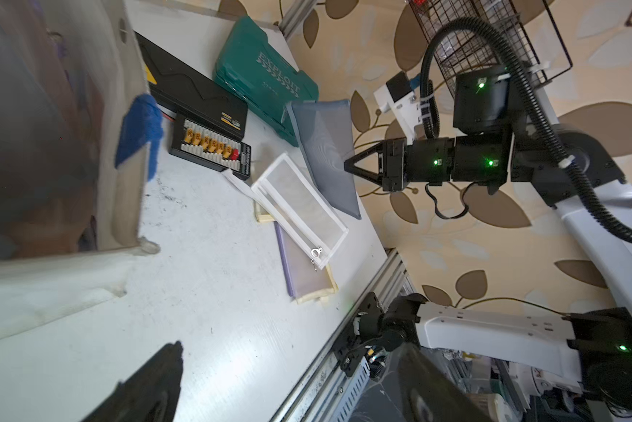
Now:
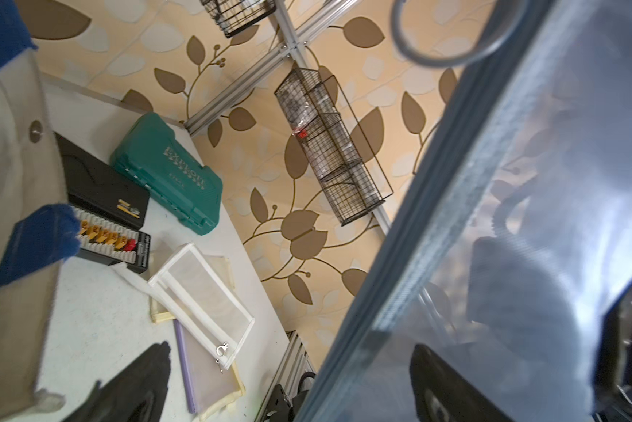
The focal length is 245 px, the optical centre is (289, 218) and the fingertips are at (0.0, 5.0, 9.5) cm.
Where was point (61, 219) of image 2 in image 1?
[145, 107]
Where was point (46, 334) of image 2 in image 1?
[141, 199]
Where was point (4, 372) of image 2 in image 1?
[122, 222]
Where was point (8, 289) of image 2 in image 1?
[122, 166]
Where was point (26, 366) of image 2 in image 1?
[132, 220]
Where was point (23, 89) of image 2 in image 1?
out of view
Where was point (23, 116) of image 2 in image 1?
[114, 18]
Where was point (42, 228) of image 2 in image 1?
[136, 116]
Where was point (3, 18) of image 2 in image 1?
out of view
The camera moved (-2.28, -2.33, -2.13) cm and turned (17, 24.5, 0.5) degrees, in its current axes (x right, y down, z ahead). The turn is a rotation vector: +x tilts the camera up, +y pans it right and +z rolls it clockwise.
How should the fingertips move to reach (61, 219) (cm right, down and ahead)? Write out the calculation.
Same point in image 1: (145, 107)
Lens distortion: small
Corrected for the turn = (145, 107) rotated by (-17, -24.5, -0.5) degrees = (-27, 160)
Disparity in x = -27 - 61 = -88 px
Pixels from centre = -27 - 289 = -316 px
Depth = (focal length · move right - pixels from centre · move ahead) / disparity = (245 · (-2.28) - (-316) · (-2.13)) / (-88) = (-558.6 - 673.08) / (-88) = -1231.68 / (-88) = 14.0 cm
Right of the camera = (x - centre x) · depth / focal length = (61 - 289) · 14.0 / 245 = -13.0 cm
Down from the camera = (y - centre y) · depth / focal length = (219 - 218) · 14.0 / 245 = 0.1 cm
From the fingertips = (right, down, depth) - fingertips = (-13.0, 0.1, 14.0) - (0.0, 5.0, 9.5) = (-13.0, -4.9, 4.5) cm
Between the fingers? no
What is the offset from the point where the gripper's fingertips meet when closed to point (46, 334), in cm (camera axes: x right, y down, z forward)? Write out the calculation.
Same point in image 1: (141, 199)
Lens distortion: small
Corrected for the turn = (141, 199) rotated by (-17, -24.5, -0.5) degrees = (-79, 286)
Disparity in x = -79 - 46 = -125 px
Pixels from centre = -79 - 289 = -368 px
Depth = (focal length · move right - pixels from centre · move ahead) / disparity = (245 · (-2.28) - (-368) · (-2.13)) / (-125) = (-558.6 - 783.84) / (-125) = -1342.44 / (-125) = 10.7 cm
Right of the camera ≈ -10.7 cm
Down from the camera ≈ 4.8 cm
From the fingertips = (right, down, depth) - fingertips = (-10.7, 4.8, 10.7) - (0.0, 5.0, 9.5) = (-10.7, -0.2, 1.2) cm
Between the fingers? no
